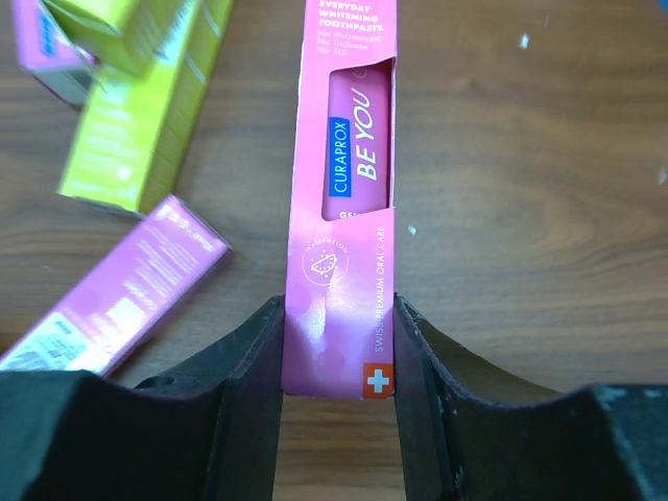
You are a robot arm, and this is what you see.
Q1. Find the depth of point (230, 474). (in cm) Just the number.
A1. 7.1

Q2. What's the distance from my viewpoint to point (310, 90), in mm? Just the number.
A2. 141

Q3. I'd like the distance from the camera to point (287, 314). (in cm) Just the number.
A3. 12.9

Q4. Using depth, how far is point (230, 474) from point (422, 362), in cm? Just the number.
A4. 4.3

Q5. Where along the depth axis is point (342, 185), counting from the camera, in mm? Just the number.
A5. 138

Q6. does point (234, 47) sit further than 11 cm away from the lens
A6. yep

